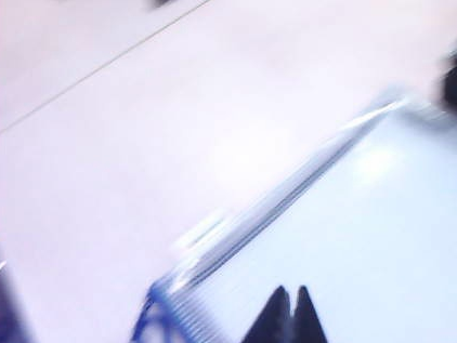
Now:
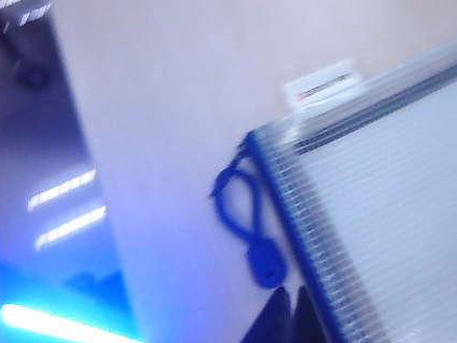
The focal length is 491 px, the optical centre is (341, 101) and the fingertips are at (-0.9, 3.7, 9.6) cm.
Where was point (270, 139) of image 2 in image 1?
[168, 283]
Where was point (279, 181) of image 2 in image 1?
[179, 313]
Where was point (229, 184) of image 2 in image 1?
[145, 329]
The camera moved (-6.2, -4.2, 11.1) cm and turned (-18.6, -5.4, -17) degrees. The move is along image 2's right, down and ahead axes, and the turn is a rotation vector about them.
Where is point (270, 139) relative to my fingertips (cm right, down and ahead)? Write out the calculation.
In image 1: (168, 283)
Lens distortion: small
Corrected for the turn = (168, 283) rotated by (18.6, 5.4, 17) degrees = (206, 69)
Parallax in y = 69 - 139 = -70 px
Pixels from centre = 69 - 101 = -32 px
Depth = (focal length * move down - pixels from centre * move ahead) / parallax = (491 * (-4.2) - (-32) * 11.1) / (-70) = (-2062.2 - (-355.2)) / (-70) = -1707 / (-70) = 24.4 cm
Right of the camera = (x - centre x) * depth / focal length = (270 - 341) * 24.4 / 491 = -3.5 cm
Down from the camera = (y - centre y) * depth / focal length = (139 - 101) * 24.4 / 491 = 1.9 cm
Offset = (right, down, depth) - fingertips = (-3.5, 1.9, 24.4) - (-0.9, 3.7, 9.6) = (-2.6, -1.8, 14.8) cm
Would closing now pinch that exact spot? no
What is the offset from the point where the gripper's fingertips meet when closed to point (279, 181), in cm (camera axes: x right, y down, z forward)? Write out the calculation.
In image 1: (179, 313)
Lens distortion: small
Corrected for the turn = (179, 313) rotated by (18.6, 5.4, 17) degrees = (210, 97)
Parallax in y = 97 - 181 = -84 px
Pixels from centre = 97 - 101 = -4 px
Depth = (focal length * move down - pixels from centre * move ahead) / parallax = (491 * (-4.2) - (-4) * 11.1) / (-84) = (-2062.2 - (-44.4)) / (-84) = -2017.8 / (-84) = 24.0 cm
Right of the camera = (x - centre x) * depth / focal length = (279 - 341) * 24.0 / 491 = -3.0 cm
Down from the camera = (y - centre y) * depth / focal length = (181 - 101) * 24.0 / 491 = 3.9 cm
Offset = (right, down, depth) - fingertips = (-3.0, 3.9, 24.0) - (-0.9, 3.7, 9.6) = (-2.1, 0.2, 14.4) cm
Would closing now pinch that exact spot? no
